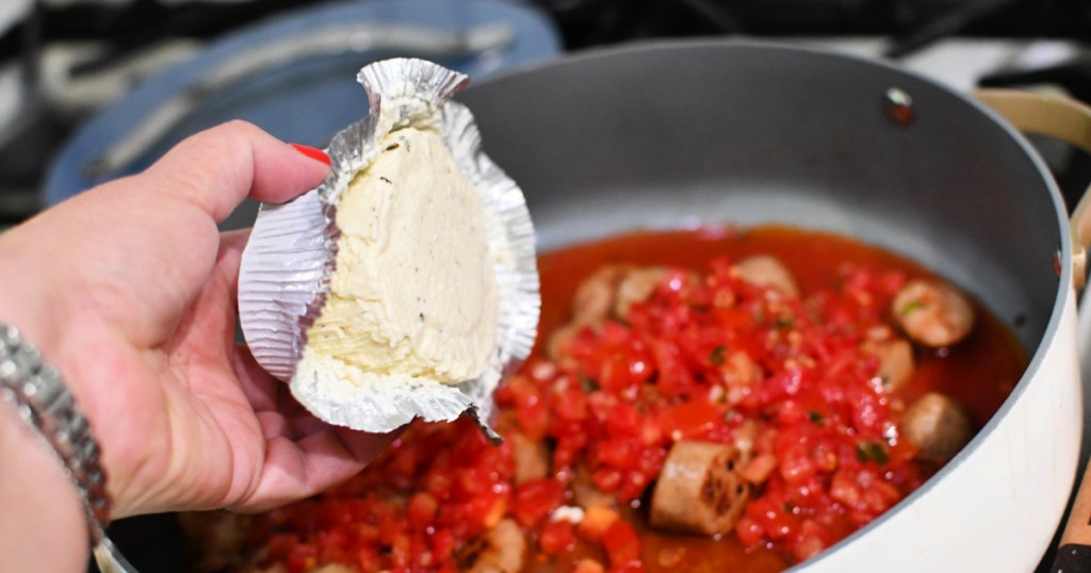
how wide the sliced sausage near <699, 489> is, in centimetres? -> 2.9
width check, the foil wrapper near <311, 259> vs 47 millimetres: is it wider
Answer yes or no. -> Yes.
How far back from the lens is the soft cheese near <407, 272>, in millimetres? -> 410
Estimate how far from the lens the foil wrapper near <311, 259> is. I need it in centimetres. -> 39.6
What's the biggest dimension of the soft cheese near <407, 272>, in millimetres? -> 70
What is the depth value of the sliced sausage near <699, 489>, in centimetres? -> 44.7
